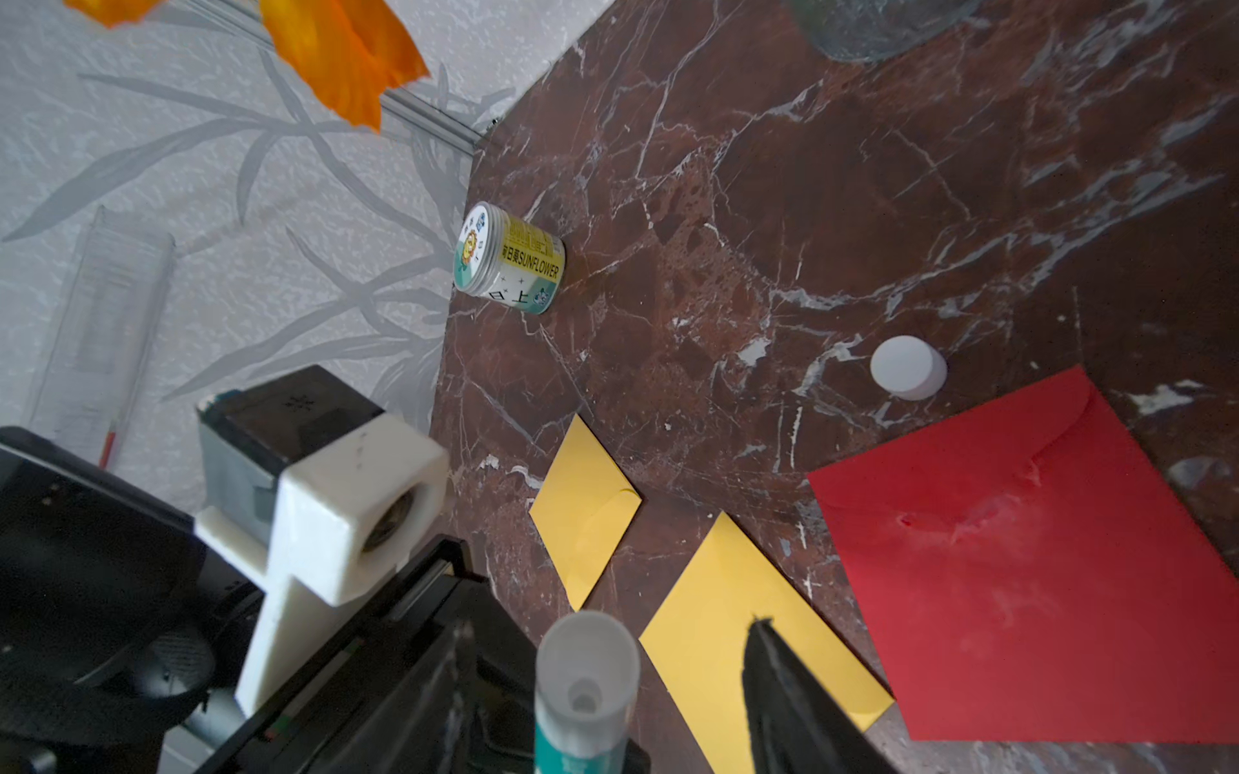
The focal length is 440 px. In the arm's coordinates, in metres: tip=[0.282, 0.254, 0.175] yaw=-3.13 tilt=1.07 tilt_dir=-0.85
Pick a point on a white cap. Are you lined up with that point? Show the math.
White cap: pixel (908, 367)
Going straight down, the gripper lands at: (622, 635)
Offset right in the picture ≈ 0.027 m
Offset up in the picture ≈ 0.084 m
Picture right, in the arm's axes = (cos(yaw), sin(yaw)) = (cos(-3.13), sin(-3.13)) = (-1.000, -0.012)
Picture up, in the arm's axes = (-sin(yaw), cos(yaw)) = (0.012, -1.000)
Move = offset right · picture right + offset up · picture up = 0.027 · (-1.000, -0.012) + 0.084 · (0.012, -1.000) = (-0.026, -0.084) m
New position = tip + move = (0.282, 0.254) + (-0.026, -0.084) = (0.256, 0.170) m
Distance to move = √((-0.026)² + (-0.084)²) = 0.088 m
Lined up (within 0.02 m)? 0.088 ≥ 0.02, so no
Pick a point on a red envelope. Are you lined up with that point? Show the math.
Red envelope: pixel (1025, 535)
Going straight down, the gripper lands at: (622, 635)
Offset right in the picture ≈ 0.050 m
Offset up in the picture ≈ 0.019 m
Picture right, in the arm's axes = (cos(yaw), sin(yaw)) = (cos(-3.13), sin(-3.13)) = (-1.000, -0.012)
Picture up, in the arm's axes = (-sin(yaw), cos(yaw)) = (0.012, -1.000)
Move = offset right · picture right + offset up · picture up = 0.050 · (-1.000, -0.012) + 0.019 · (0.012, -1.000) = (-0.050, -0.020) m
New position = tip + move = (0.282, 0.254) + (-0.050, -0.020) = (0.232, 0.234) m
Distance to move = √((-0.050)² + (-0.020)²) = 0.054 m
Lined up (within 0.02 m)? 0.054 ≥ 0.02, so no
